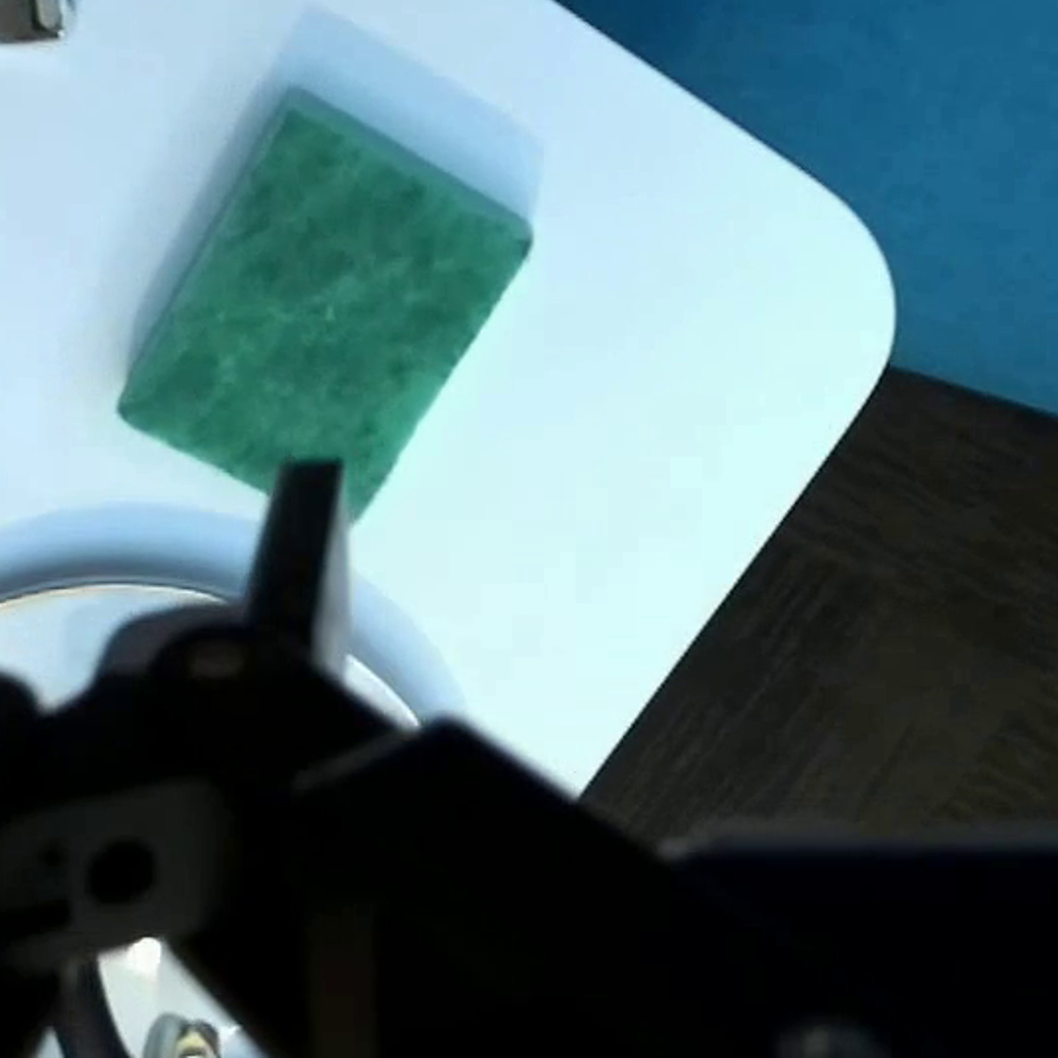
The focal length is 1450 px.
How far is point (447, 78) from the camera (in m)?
0.318
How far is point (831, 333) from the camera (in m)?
0.348
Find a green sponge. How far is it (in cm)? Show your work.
Location: (356, 260)
Edge pixels: (233, 476), (415, 159)
Size in pixels = √((415 - 233)² + (476 - 159)²) = 366 px
Real size ≈ 8.1 cm
Depth = focal length · real size / size in pixels = 1450 · 8.1 / 366 = 32.1 cm
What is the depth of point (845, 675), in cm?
107.2
